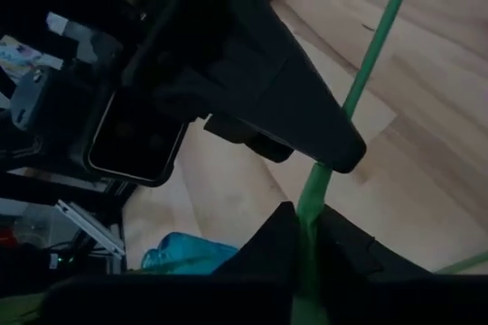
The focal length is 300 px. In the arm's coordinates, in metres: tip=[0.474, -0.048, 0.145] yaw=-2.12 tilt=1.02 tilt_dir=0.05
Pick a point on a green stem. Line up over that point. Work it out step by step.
Green stem: at (317, 188)
Spot straight below the gripper: (433, 253)
Gap right in the picture ~ 0.016 m, ignoring height (the point only appears left of the landing spot because of the viewpoint)
Gap up in the picture ~ 0.003 m
Picture right, in the arm's axes = (cos(yaw), sin(yaw)) = (cos(-2.12), sin(-2.12)) = (-0.522, -0.853)
Picture up, in the arm's axes = (-sin(yaw), cos(yaw)) = (0.853, -0.522)
Move = gap right * picture right + gap up * picture up = 0.016 * (-0.522, -0.853) + 0.003 * (0.853, -0.522) = (-0.006, -0.015) m
Target = tip + move = (0.474, -0.048) + (-0.006, -0.015) = (0.468, -0.063) m
Distance to move = sqrt((-0.006)**2 + (-0.015)**2) = 0.016 m
Lined up before the move (within 0.02 m)? 0.016 < 0.02, so yes
